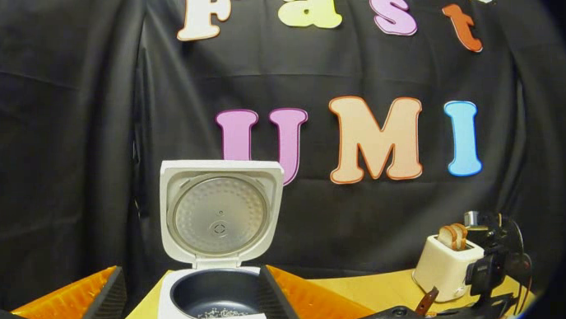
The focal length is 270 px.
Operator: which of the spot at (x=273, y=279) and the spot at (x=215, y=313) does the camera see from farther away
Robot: The spot at (x=215, y=313) sits farther back.
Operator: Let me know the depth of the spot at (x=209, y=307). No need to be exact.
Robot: 491 mm from the camera.
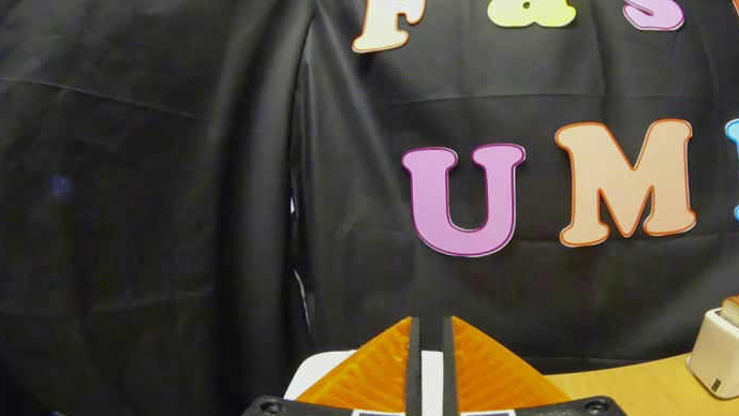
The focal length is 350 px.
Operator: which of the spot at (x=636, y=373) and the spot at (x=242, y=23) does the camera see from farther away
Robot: The spot at (x=242, y=23) sits farther back.
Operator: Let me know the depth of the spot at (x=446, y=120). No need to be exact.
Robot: 765 mm from the camera.
